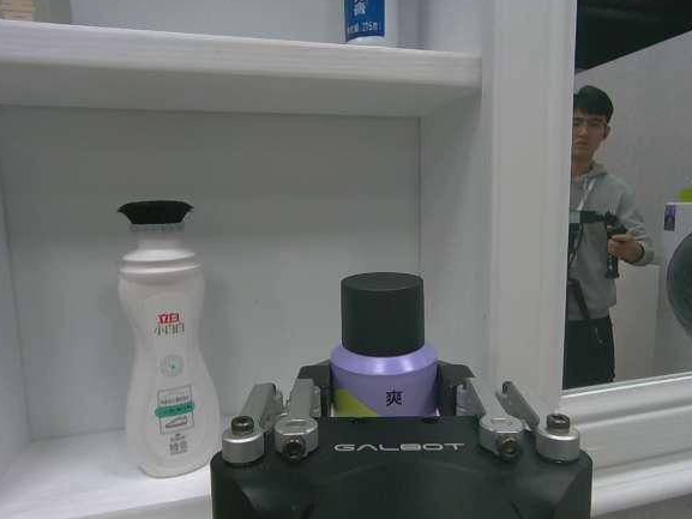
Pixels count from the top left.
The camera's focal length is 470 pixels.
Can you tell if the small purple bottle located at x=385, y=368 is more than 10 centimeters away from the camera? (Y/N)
Y

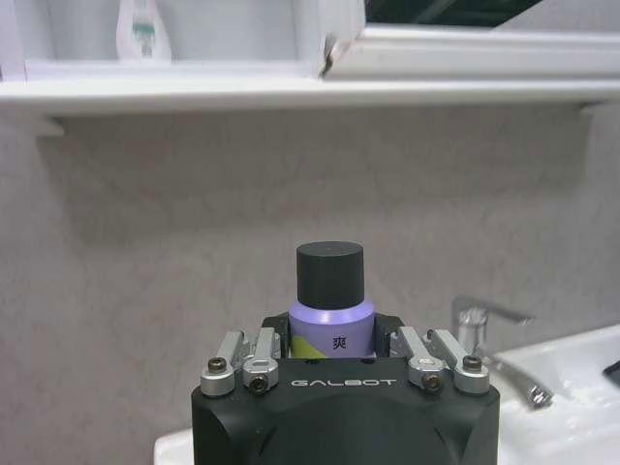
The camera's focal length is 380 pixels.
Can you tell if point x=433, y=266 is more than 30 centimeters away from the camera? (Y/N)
Y

